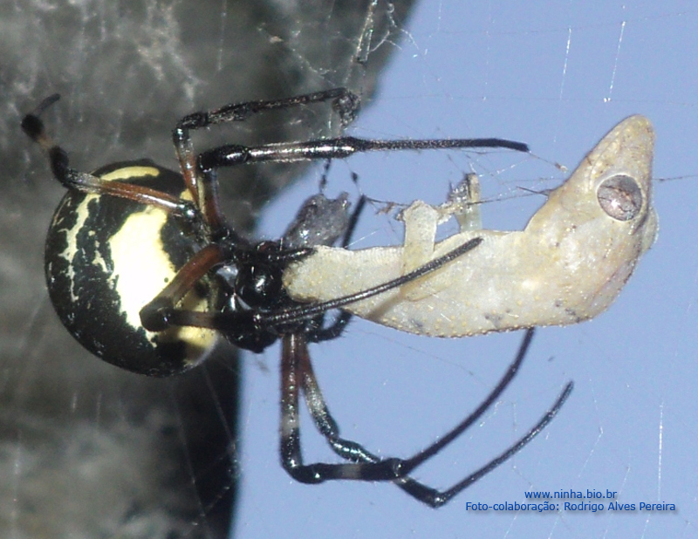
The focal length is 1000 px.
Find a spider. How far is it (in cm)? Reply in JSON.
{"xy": [222, 280], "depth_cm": 7.9}
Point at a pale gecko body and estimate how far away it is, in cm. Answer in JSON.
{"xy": [514, 260], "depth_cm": 5.6}
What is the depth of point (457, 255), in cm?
5.7
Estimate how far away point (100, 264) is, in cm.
7.4
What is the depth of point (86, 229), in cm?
7.4
